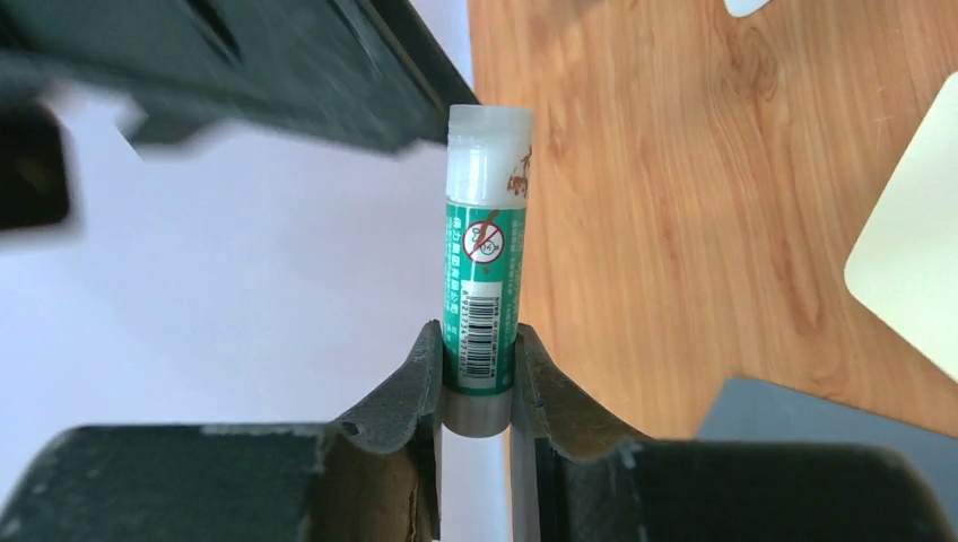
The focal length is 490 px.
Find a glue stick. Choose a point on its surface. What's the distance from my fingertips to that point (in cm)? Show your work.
Where the fingertips would meet: pixel (483, 333), depth ≈ 14.9 cm
Glue stick: pixel (490, 130), depth ≈ 10.4 cm
Ahead = object depth - fingertip depth = 10.4 - 14.9 = -4.5 cm
Right of the fingertips ≈ 0.2 cm
Down from the fingertips ≈ -4.9 cm
Straight-line distance = sqrt(ahead^2 + right^2 + down^2) = sqrt((-4.5)^2 + 0.2^2 + (-4.9)^2) = 6.7 cm
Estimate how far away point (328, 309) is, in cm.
51.1
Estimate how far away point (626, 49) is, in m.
0.367
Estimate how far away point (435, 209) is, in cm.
58.7
